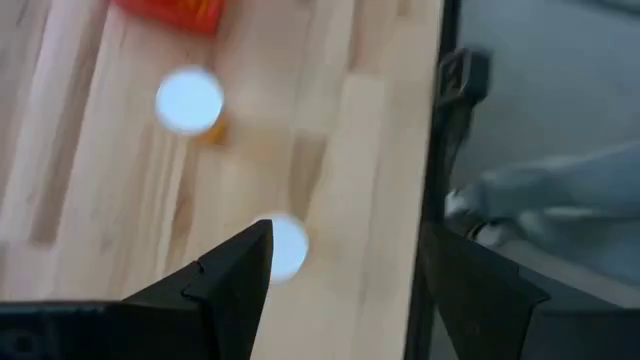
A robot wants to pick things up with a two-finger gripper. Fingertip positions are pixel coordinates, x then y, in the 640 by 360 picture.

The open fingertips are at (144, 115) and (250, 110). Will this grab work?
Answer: Yes

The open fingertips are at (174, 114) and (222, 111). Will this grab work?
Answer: No

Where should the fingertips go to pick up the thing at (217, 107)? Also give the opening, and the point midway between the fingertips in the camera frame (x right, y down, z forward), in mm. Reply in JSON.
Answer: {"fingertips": [[162, 136], [234, 92]], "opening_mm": 66, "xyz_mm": [-98, -55, 256]}

